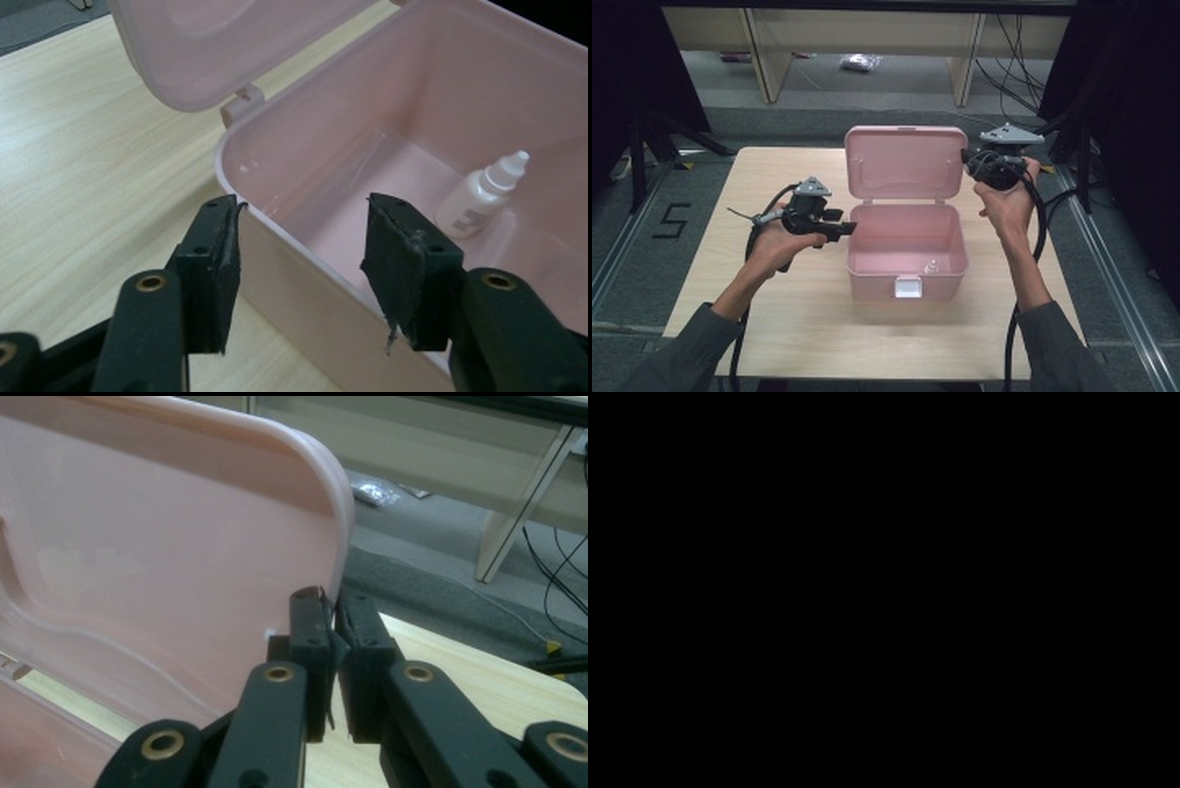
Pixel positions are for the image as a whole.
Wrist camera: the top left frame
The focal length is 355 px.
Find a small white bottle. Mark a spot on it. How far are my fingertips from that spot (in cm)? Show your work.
Where the fingertips would meet: pixel (308, 216), depth ≈ 11.2 cm
Small white bottle: pixel (482, 192), depth ≈ 23.4 cm
Forward = object depth - fingertip depth = 23.4 - 11.2 = 12.2 cm
Right of the fingertips ≈ 12.8 cm
Down from the fingertips ≈ -0.9 cm
Distance = sqrt(forward^2 + right^2 + down^2) = sqrt(12.2^2 + 12.8^2 + (-0.9)^2) = 17.7 cm
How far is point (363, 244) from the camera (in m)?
0.26
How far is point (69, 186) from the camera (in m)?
0.27
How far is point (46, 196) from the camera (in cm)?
26.2
